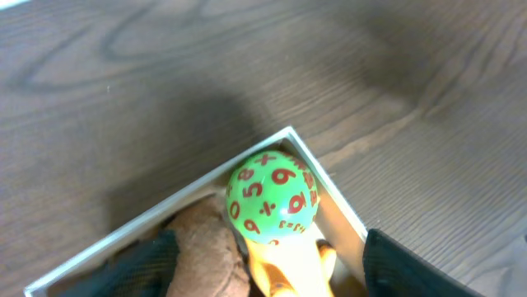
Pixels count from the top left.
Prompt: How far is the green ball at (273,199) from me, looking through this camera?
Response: Roughly 16.1 centimeters from the viewpoint.

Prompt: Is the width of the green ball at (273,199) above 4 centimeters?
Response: Yes.

